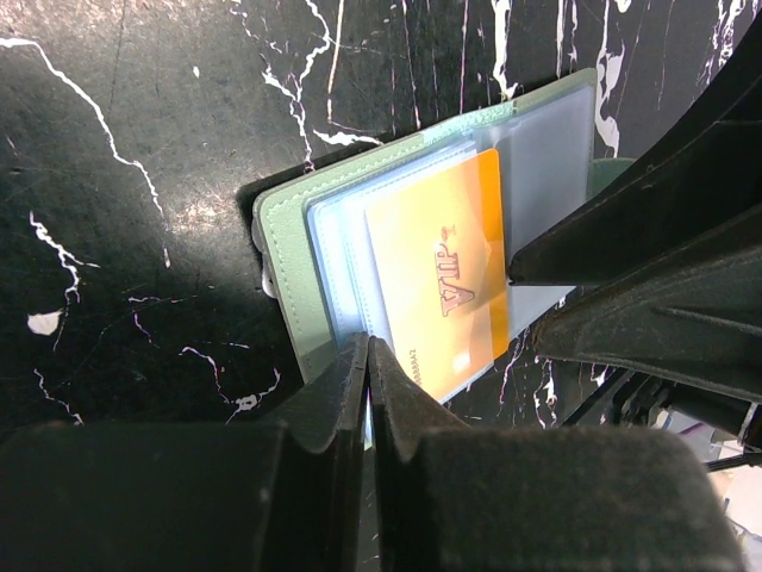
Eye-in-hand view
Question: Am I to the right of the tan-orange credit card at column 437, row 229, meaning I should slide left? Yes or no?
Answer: no

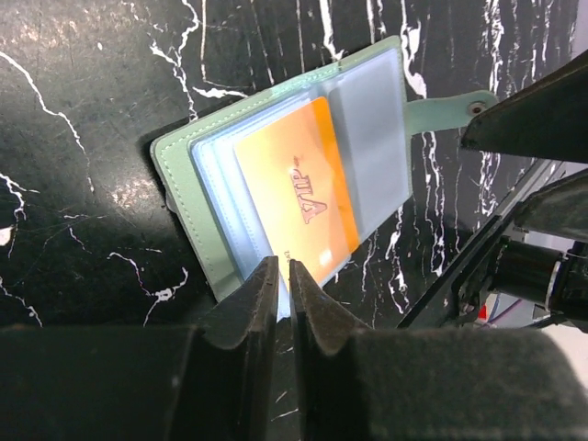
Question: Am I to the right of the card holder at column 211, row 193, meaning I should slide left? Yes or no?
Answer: yes

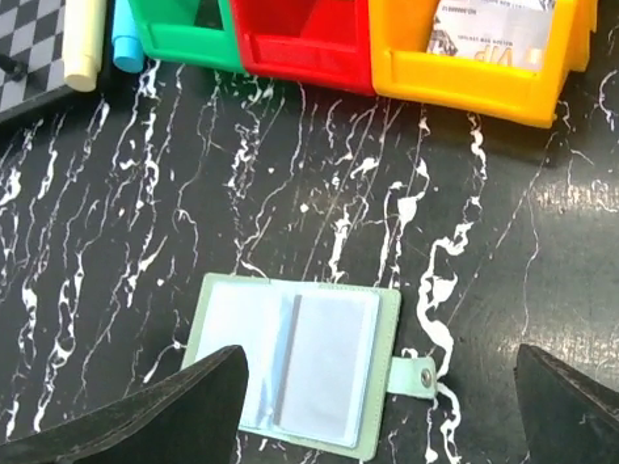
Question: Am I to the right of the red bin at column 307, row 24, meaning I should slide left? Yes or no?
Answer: yes

